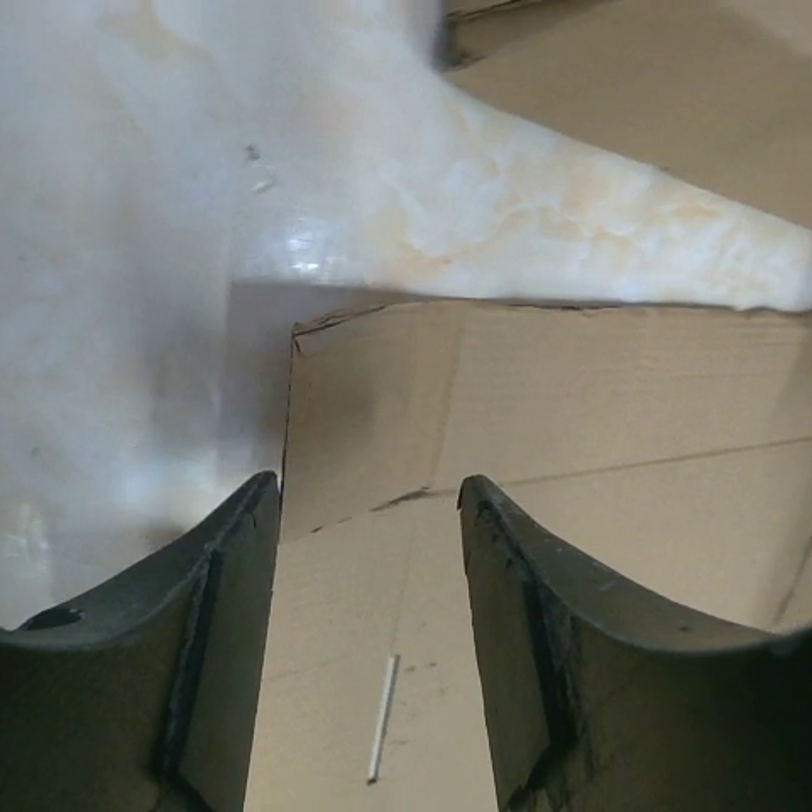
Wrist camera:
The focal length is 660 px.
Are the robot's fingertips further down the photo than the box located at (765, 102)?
Yes.
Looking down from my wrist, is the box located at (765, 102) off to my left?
No.
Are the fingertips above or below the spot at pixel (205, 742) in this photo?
In the photo, the fingertips are above the spot at pixel (205, 742).
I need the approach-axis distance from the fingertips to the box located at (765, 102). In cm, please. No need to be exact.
Roughly 6 cm ahead of the tips.
